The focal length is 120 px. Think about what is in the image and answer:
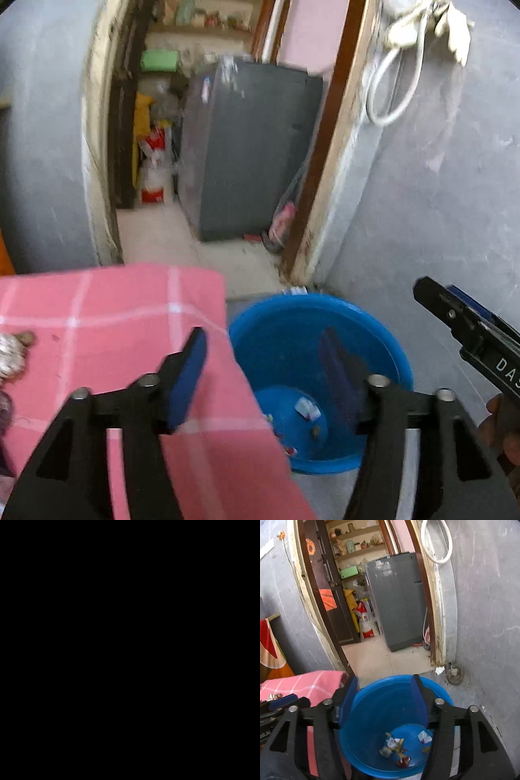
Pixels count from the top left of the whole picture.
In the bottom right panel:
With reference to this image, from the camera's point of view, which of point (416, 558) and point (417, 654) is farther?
point (417, 654)

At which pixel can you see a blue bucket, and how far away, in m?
(377, 711), 0.362 m

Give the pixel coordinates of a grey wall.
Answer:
(494, 620)

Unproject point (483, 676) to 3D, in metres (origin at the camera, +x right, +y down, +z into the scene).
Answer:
(0.515, 0.148, 0.519)

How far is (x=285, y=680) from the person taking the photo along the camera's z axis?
30.2 cm

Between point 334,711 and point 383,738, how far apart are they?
0.441m

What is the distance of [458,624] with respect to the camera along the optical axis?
68.8cm

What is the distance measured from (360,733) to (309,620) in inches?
24.54

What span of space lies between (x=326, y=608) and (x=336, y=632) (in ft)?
1.113

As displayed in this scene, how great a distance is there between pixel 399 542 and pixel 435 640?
1372mm

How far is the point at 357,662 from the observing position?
121.3 cm

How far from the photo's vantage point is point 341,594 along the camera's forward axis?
1237mm

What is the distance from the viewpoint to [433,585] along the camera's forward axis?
1.945 ft

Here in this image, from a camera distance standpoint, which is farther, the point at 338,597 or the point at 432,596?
the point at 338,597

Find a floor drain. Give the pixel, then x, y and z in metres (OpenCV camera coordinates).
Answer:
[455,673], at (0.444, 0.164, 0.744)

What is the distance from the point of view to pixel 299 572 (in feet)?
1.416

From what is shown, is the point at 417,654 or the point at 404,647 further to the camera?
the point at 404,647

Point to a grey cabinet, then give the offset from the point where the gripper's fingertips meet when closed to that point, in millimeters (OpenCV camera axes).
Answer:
[396,600], offset (65, -441, 818)

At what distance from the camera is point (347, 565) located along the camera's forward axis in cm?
144.2

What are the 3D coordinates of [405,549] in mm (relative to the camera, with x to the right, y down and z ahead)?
(210, -1176, 1083)

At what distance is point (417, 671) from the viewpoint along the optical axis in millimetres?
916
